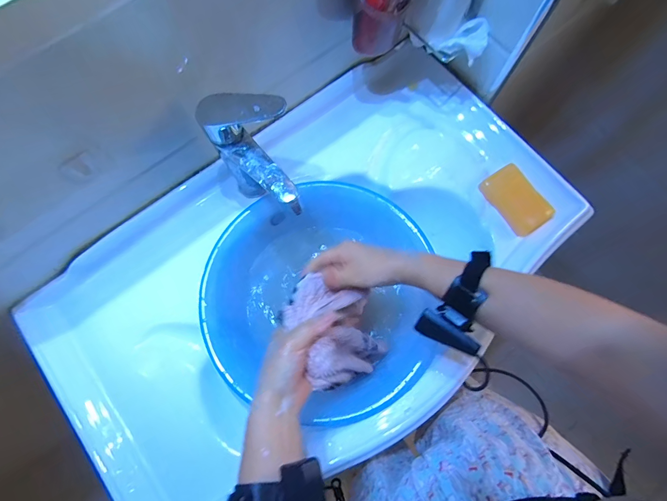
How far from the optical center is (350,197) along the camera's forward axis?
22.58 inches

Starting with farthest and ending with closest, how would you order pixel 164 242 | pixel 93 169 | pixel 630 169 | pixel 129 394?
pixel 630 169
pixel 164 242
pixel 129 394
pixel 93 169

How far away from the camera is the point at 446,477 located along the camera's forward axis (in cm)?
35.6

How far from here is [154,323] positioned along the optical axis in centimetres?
53.1

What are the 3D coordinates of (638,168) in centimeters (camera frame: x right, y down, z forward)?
(83.5, -22.3, 95.4)

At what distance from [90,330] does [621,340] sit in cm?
63.6

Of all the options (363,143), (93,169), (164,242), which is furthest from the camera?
(363,143)

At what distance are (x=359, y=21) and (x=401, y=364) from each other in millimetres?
485

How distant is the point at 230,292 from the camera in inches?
21.54

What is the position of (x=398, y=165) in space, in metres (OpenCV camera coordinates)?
(0.111, -0.145, 0.594)

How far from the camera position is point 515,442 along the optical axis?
1.265 feet

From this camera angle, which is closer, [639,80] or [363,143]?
[363,143]

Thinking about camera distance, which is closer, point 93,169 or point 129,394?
point 93,169

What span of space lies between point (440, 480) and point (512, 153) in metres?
0.485

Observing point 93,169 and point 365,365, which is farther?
point 365,365

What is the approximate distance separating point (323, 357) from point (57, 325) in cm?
40.1

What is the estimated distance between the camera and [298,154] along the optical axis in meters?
0.591

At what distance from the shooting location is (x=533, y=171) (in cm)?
55.5

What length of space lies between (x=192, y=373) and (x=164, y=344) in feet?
0.208

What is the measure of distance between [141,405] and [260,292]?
0.748 feet

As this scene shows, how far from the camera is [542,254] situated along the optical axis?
55.4 cm

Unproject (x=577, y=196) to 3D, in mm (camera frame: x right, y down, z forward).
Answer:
(382, -84, 546)

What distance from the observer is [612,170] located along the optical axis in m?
1.034
